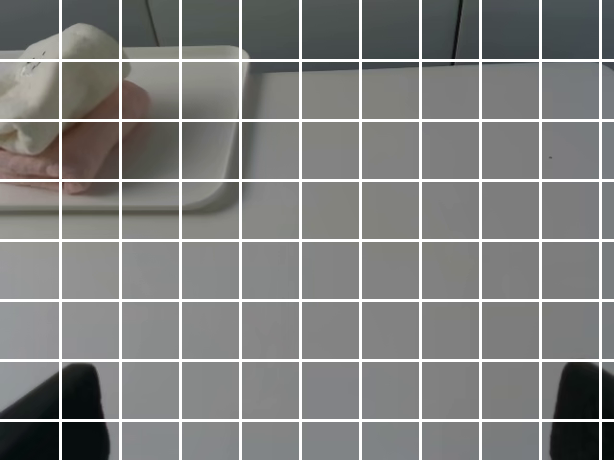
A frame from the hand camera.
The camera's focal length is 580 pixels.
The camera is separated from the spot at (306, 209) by five hundred one millimetres.
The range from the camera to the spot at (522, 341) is four hundred sixteen millimetres.
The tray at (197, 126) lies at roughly five hundred eighty millimetres from the camera.
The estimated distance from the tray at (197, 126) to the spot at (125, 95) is seventy-two millimetres.
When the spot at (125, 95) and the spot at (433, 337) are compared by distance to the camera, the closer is the spot at (433, 337).
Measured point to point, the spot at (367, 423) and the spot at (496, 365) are ninety-nine millimetres apart.
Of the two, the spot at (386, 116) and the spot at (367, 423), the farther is the spot at (386, 116).
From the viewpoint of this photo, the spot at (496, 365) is four hundred five millimetres away.
